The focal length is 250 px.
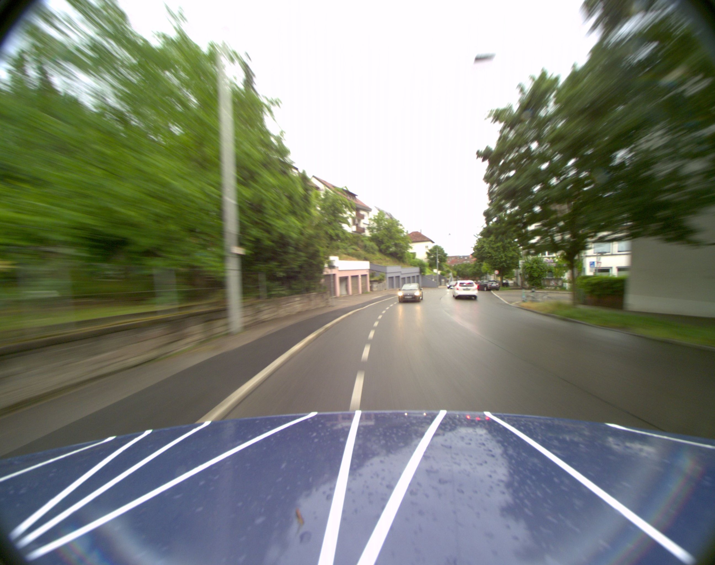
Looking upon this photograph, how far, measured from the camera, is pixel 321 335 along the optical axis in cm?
769

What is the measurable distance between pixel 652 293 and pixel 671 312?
1.05m

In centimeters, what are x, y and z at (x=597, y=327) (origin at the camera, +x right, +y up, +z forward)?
(833, -148, 878)

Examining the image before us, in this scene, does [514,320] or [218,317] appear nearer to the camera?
[218,317]

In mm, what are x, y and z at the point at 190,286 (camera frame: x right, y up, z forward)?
(-6922, -62, 10336)

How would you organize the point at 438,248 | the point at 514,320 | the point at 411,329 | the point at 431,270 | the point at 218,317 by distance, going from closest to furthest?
the point at 218,317 → the point at 411,329 → the point at 514,320 → the point at 431,270 → the point at 438,248

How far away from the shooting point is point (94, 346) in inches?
152

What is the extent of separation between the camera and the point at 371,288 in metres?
35.7

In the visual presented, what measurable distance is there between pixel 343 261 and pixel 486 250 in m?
22.1

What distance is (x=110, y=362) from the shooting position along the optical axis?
4087 mm

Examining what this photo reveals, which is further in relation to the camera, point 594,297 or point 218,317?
point 594,297

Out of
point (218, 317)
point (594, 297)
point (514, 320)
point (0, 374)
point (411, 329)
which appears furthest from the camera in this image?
point (594, 297)

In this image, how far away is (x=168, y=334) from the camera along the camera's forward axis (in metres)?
5.22

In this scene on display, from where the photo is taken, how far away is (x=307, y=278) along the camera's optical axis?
1407 centimetres

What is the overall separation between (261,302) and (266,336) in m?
2.34

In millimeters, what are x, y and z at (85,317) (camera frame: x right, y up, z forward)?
(-7019, -817, 6454)

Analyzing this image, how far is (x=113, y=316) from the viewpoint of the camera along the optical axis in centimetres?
659

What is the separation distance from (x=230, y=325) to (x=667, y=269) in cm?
1738

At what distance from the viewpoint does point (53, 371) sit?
335 cm

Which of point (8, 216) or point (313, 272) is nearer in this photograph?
point (8, 216)

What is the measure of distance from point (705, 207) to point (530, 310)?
8.25m

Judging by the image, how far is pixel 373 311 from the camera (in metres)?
14.6

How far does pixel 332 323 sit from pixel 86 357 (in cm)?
683
